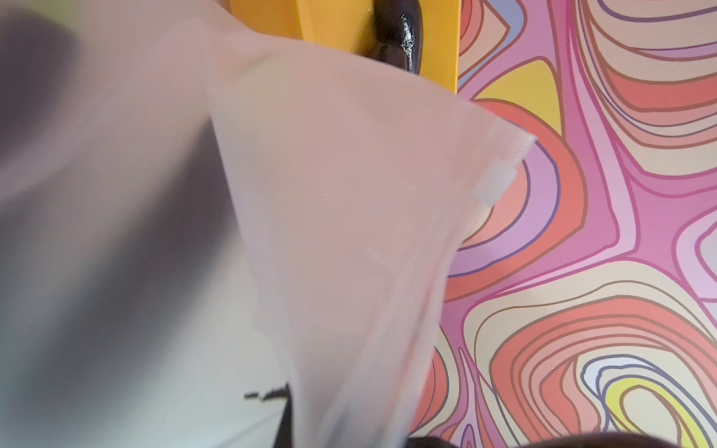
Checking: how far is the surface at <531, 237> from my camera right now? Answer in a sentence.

The surface at <531, 237> sits 564 millimeters from the camera.

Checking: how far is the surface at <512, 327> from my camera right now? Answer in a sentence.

The surface at <512, 327> sits 616 millimeters from the camera.

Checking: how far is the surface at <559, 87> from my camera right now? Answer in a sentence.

The surface at <559, 87> sits 490 millimeters from the camera.

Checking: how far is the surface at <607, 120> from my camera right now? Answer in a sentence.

The surface at <607, 120> sits 481 millimeters from the camera.

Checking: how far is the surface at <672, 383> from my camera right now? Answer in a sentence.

The surface at <672, 383> sits 543 millimeters from the camera.

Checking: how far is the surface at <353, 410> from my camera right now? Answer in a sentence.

The surface at <353, 410> sits 81 millimeters from the camera.

